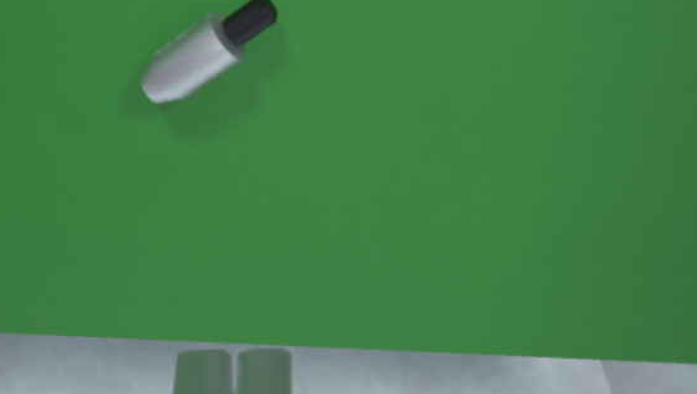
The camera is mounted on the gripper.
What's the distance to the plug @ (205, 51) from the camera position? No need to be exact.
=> about 205 mm
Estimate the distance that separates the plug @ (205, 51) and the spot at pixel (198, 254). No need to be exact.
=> about 87 mm
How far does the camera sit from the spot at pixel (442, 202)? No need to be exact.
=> about 260 mm
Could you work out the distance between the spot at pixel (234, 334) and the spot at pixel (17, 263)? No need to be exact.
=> about 81 mm
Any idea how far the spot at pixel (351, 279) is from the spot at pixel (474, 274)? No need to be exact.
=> about 42 mm
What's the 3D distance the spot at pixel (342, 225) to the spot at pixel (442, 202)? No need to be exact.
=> about 33 mm
